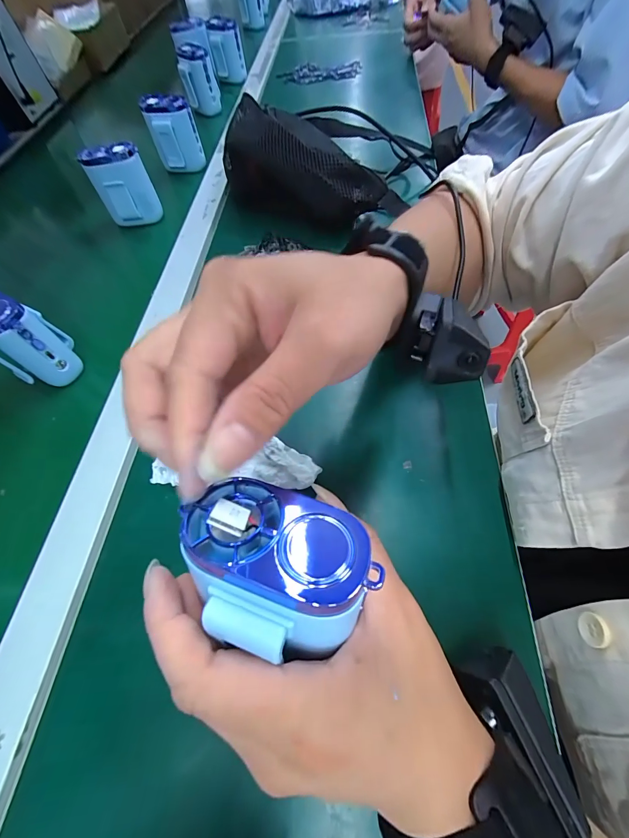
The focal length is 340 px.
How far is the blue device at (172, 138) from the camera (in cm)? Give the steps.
Edge pixels: (159, 93), (191, 172)
Real size ≈ 12.8 cm
Size in the image = √((191 - 159)² + (172 - 93)²) = 85 px
Distance from the camera = focal length · real size / size in the image = 340 · 12.8 / 85 = 51.2 cm
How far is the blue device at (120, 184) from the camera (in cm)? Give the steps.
Edge pixels: (103, 145), (139, 226)
Real size ≈ 11.4 cm
Size in the image = √((139 - 103)² + (226 - 145)²) = 89 px
Distance from the camera = focal length · real size / size in the image = 340 · 11.4 / 89 = 43.6 cm
